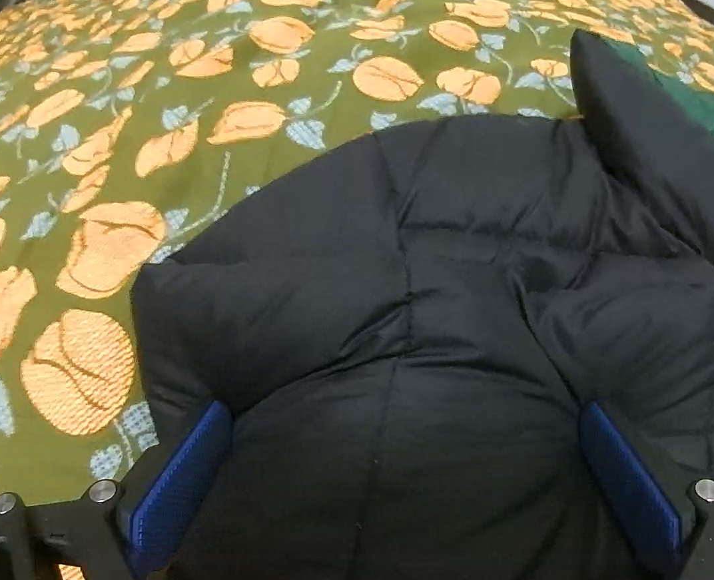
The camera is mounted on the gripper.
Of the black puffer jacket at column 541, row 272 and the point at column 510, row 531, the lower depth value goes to the point at column 510, row 531.
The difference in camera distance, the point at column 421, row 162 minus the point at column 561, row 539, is 2.0 in.
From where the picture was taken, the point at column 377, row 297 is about 4.0 in away.
